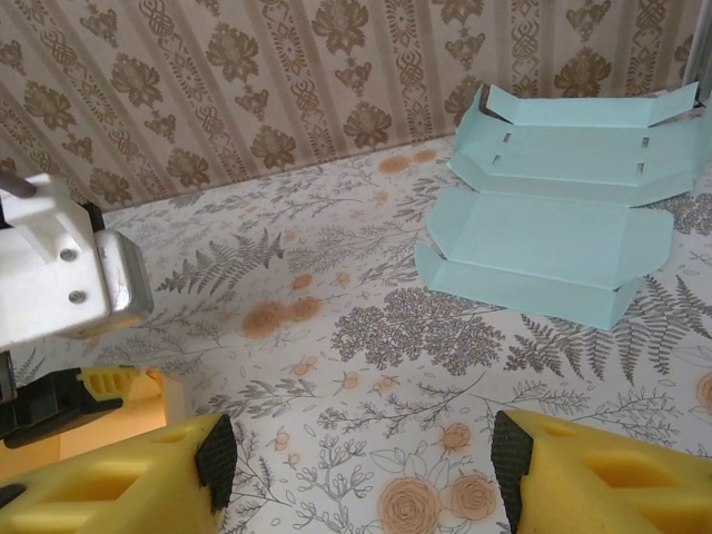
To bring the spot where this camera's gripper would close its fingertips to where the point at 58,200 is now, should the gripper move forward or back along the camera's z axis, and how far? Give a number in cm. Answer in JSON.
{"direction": "forward", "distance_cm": 8.9}

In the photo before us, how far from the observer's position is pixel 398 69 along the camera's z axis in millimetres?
552

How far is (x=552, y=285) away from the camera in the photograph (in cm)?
36.2

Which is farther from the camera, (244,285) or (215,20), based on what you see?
(215,20)

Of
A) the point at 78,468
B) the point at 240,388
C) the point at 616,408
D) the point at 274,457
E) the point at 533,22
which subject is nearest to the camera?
the point at 78,468

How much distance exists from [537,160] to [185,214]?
46.4 centimetres

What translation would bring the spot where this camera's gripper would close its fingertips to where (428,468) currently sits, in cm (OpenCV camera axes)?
(4.5, 9.9, 19.4)

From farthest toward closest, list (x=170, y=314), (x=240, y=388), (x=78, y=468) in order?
(x=170, y=314) → (x=240, y=388) → (x=78, y=468)

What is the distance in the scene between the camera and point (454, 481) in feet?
0.910

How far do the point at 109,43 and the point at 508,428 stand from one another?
64.8cm

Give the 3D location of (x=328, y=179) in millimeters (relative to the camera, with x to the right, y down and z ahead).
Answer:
(-40, -115, 575)

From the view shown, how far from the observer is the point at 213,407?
14.38 inches

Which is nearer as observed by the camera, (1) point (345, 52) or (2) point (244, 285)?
(2) point (244, 285)

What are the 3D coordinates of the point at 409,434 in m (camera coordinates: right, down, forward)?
(0.036, 0.119, 0.307)

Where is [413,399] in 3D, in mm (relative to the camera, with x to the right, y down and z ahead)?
(40, 100, 325)

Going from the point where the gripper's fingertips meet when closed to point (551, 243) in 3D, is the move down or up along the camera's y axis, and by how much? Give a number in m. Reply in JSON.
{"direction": "up", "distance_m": 0.057}

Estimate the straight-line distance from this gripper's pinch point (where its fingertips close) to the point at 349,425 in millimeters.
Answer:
244

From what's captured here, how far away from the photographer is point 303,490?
29.8 cm

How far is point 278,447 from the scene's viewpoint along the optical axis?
32.4cm

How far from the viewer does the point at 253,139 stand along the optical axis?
62.5cm

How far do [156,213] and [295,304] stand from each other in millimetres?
332

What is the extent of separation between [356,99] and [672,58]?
397mm

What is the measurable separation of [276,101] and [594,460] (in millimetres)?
594

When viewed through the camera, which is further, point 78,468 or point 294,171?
point 294,171

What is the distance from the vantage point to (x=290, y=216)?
1.762 feet

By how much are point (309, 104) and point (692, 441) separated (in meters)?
0.534

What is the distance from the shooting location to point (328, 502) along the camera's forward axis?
0.945ft
